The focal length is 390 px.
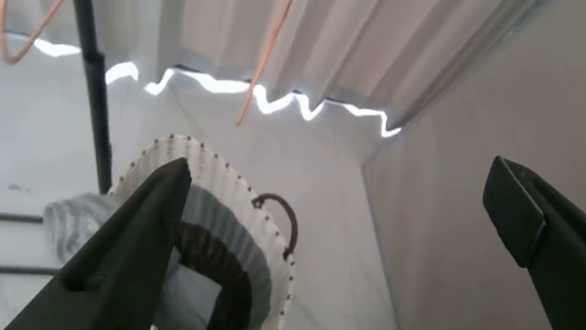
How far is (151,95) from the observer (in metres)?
1.450

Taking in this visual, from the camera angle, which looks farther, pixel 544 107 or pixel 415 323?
pixel 415 323

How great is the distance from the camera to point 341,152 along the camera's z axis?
1.616 metres

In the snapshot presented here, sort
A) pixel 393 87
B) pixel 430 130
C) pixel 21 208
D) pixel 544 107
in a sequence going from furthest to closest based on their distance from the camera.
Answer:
pixel 393 87 > pixel 430 130 > pixel 21 208 > pixel 544 107

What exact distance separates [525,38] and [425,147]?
1.423 ft

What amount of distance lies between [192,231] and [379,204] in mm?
711

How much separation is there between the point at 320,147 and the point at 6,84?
1.088m

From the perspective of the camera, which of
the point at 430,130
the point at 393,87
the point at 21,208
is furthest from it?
the point at 393,87

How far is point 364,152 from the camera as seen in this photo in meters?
1.662

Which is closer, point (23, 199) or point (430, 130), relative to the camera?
point (23, 199)

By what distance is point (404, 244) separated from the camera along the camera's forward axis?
130.6cm

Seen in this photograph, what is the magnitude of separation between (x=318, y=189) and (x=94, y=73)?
1016 millimetres

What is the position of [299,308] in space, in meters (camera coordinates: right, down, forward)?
(0.020, 0.446, 1.199)

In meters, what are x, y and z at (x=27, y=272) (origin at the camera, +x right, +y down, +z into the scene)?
(-0.686, 0.278, 1.023)

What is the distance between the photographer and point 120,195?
0.756m

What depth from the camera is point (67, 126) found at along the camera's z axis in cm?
127.9

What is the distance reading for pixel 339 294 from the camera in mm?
1267

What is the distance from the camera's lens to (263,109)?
1.591 meters

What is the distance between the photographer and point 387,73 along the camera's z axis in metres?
1.518

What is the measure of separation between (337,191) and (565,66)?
829 millimetres

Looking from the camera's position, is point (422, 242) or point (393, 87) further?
point (393, 87)

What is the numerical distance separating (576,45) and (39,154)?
1.488m

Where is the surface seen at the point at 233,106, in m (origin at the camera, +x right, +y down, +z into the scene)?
(-0.229, -0.229, 1.550)
